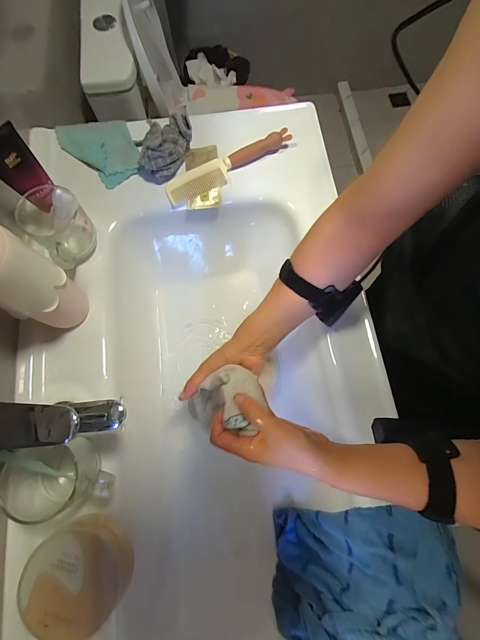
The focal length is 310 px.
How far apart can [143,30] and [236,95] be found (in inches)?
14.11

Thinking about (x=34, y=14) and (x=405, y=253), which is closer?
(x=405, y=253)

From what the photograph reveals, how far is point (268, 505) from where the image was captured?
0.499 meters

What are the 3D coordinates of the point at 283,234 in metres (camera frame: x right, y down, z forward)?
(0.078, -0.153, 0.556)

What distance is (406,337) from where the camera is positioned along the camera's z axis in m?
0.427

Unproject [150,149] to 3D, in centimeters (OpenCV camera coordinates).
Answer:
(-13.8, -26.1, 47.5)

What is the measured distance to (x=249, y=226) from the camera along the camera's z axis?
55.0 cm

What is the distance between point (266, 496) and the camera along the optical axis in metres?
0.507

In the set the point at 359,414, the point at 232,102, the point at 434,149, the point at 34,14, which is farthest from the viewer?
the point at 232,102

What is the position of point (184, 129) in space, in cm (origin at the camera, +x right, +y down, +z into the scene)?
(-8.9, -30.3, 49.3)

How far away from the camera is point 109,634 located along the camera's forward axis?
1.211 ft

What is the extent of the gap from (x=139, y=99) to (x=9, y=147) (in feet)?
1.595

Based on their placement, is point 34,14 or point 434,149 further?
point 34,14

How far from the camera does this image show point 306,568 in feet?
1.371

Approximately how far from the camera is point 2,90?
0.658m

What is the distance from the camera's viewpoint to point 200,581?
1.401 ft

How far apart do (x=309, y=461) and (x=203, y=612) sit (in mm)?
287

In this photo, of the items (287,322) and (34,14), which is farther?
(34,14)

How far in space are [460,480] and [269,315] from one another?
0.804 feet

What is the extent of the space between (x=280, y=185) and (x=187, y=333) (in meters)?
0.308

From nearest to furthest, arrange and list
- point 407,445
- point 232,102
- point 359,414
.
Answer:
1. point 407,445
2. point 359,414
3. point 232,102

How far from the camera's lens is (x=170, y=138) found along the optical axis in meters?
0.491

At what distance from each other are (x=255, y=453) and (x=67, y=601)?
0.799 feet
